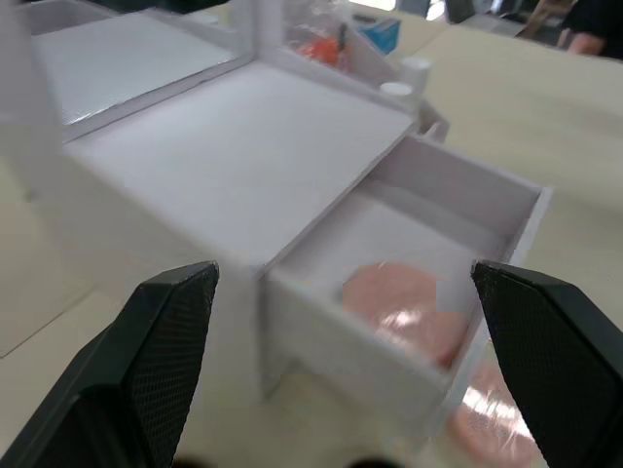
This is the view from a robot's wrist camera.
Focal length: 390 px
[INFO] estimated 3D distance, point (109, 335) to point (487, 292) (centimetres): 8.4
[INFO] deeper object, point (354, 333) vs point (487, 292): point (354, 333)
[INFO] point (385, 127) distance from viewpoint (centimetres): 22.7
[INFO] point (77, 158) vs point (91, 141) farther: point (91, 141)
